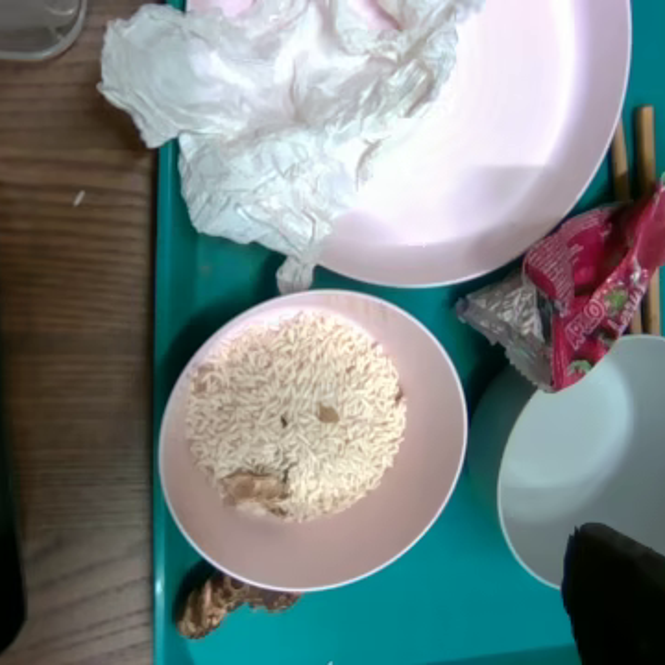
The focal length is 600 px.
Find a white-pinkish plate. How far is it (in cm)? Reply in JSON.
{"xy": [483, 178], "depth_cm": 26.4}
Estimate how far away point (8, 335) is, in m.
0.239
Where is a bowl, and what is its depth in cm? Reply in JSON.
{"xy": [313, 555], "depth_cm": 24.8}
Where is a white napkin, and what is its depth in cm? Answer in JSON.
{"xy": [281, 85], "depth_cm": 22.7}
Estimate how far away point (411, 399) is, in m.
0.261
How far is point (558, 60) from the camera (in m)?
0.259
